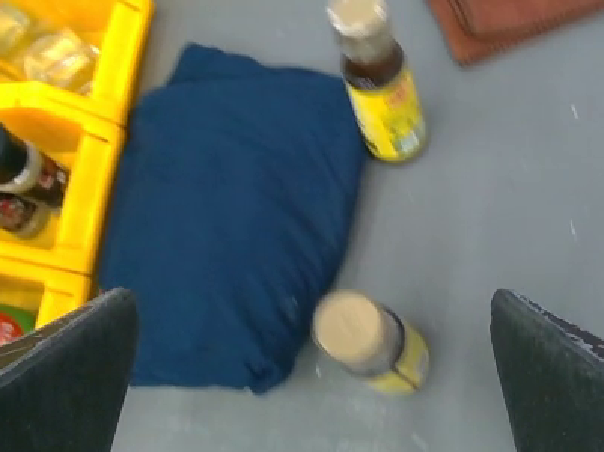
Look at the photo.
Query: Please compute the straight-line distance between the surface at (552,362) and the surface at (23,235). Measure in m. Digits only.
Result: 0.462
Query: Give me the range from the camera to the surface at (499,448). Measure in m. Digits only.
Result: 0.349
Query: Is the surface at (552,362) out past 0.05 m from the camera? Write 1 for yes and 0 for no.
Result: 1
